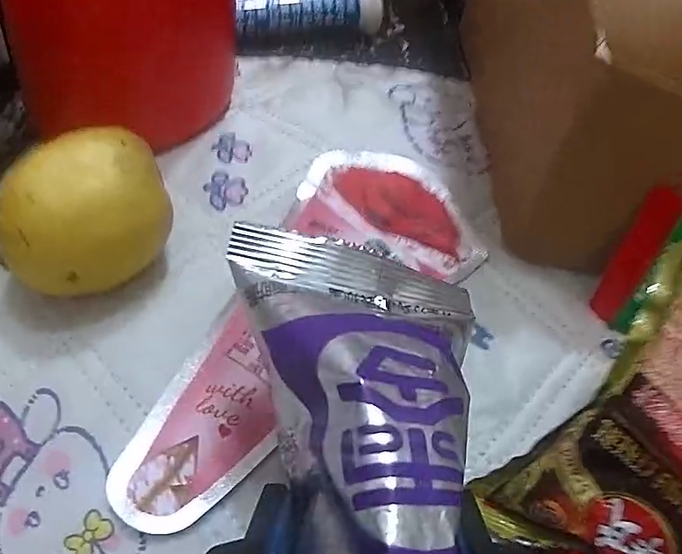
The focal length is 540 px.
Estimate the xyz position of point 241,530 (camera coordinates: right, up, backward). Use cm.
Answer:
(-2.6, -6.4, -12.4)

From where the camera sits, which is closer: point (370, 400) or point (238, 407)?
point (370, 400)

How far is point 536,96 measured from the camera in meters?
0.178

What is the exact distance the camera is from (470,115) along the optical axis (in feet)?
0.848

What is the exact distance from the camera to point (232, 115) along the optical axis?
0.779ft

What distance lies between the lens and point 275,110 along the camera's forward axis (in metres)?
0.242

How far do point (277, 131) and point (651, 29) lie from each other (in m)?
0.291

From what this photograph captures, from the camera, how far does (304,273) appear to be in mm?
113

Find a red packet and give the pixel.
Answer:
(651, 242)

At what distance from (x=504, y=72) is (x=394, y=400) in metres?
0.183

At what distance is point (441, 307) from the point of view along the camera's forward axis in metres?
0.116

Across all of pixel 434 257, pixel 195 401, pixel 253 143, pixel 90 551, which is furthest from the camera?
pixel 253 143

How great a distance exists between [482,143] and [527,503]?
0.172 metres

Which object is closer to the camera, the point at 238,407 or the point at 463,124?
the point at 238,407

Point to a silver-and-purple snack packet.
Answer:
(373, 416)

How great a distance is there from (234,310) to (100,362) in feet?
0.148

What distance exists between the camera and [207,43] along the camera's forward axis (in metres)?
0.201

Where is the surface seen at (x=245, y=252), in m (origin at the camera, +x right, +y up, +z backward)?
(-0.021, 0.006, -0.117)

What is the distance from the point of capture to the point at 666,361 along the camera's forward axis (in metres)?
0.108
